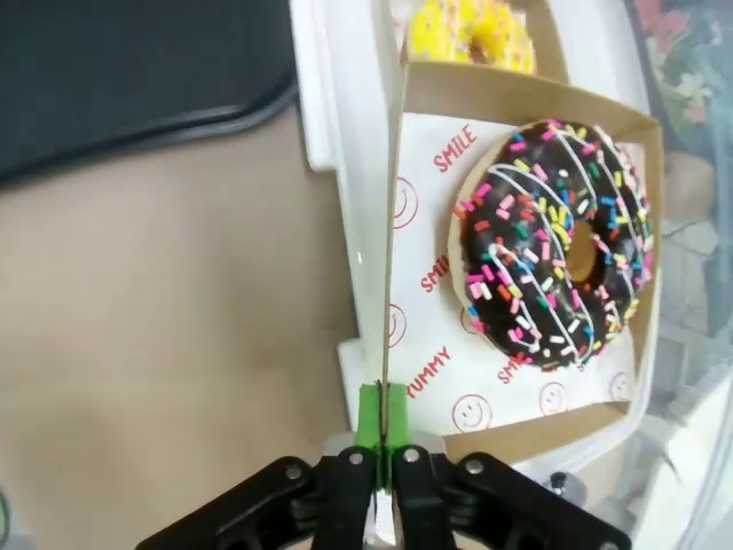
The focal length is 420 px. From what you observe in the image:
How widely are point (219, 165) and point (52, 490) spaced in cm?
25.9

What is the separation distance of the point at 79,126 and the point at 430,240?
0.199 meters

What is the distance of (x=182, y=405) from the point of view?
0.227 m

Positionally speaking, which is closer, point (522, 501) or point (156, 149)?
point (522, 501)

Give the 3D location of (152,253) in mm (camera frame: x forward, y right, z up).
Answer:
(211, -114, 19)

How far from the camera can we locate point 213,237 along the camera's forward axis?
8.51 inches

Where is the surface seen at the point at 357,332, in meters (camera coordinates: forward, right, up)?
(0.237, -0.001, -0.025)

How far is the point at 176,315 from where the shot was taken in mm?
219

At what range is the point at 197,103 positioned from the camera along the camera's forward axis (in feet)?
0.647

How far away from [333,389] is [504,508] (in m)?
0.167

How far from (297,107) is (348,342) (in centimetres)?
13.4

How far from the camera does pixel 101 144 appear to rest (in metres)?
0.189

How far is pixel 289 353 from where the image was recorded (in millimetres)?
234

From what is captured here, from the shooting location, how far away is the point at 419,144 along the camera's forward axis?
0.152 metres

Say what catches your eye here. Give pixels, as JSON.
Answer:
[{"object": "small brown dish", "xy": [527, 102]}]

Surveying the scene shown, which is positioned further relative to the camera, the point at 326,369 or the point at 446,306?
the point at 326,369

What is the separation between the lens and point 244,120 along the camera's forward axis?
8.06 inches
